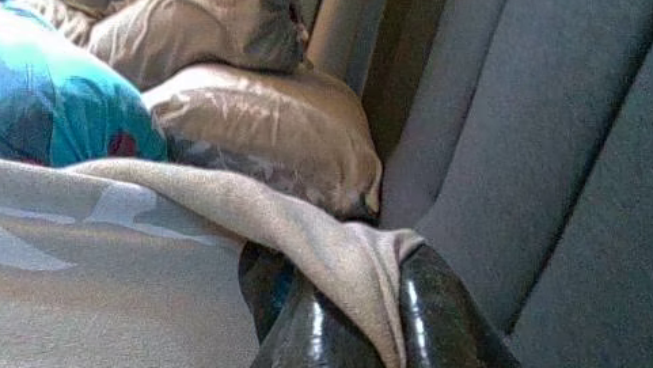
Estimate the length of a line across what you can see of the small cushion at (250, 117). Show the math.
Actual size ≈ 34.8 cm
Edges: (160, 86), (379, 161)
Apparent size = √((379 − 160)² + (161 − 86)²) = 231 px
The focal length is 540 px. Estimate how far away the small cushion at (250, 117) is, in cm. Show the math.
Distance from the camera = focal length × actual size ÷ apparent size = 540 × 34.8 ÷ 231 = 81.4 cm
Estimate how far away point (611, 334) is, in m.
0.275
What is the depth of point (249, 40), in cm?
90.2
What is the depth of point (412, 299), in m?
0.069
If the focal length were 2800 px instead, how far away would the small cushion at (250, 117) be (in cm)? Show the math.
Distance from the camera = focal length × actual size ÷ apparent size = 2800 × 34.8 ÷ 231 = 421.8 cm
